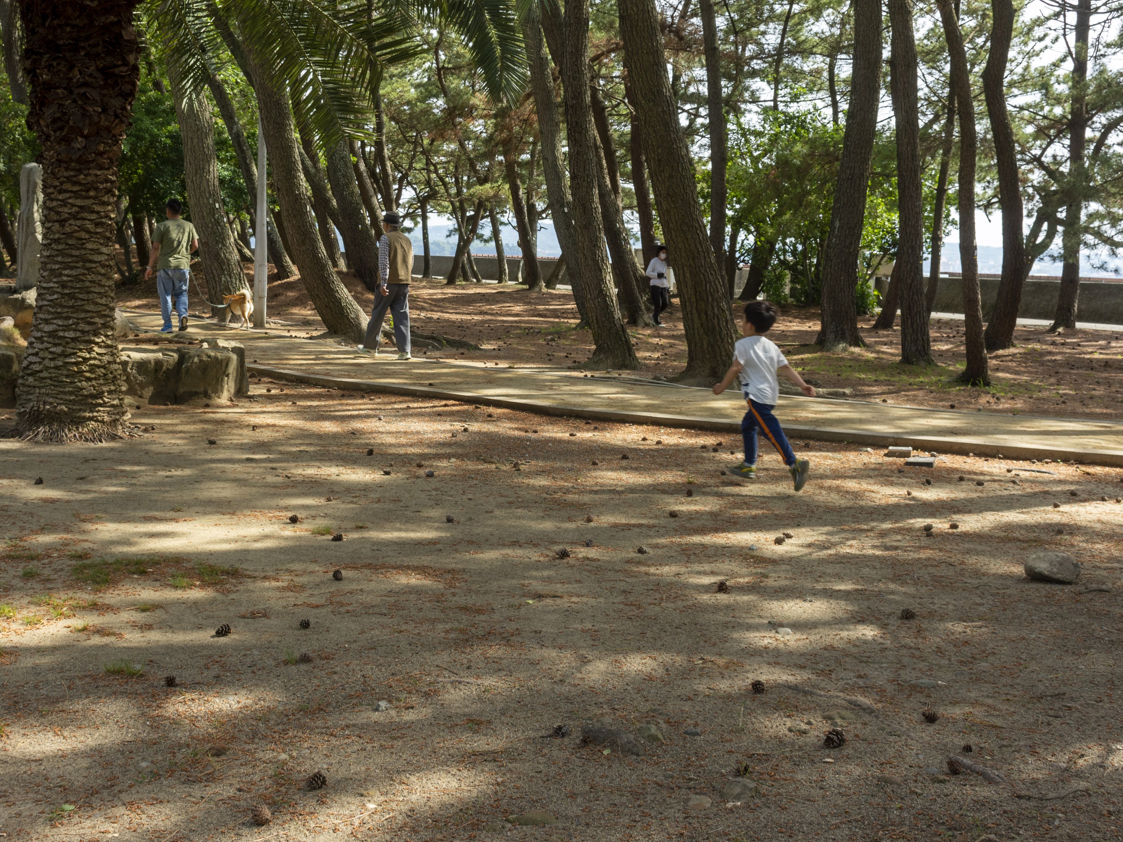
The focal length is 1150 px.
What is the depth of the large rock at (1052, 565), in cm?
605.5
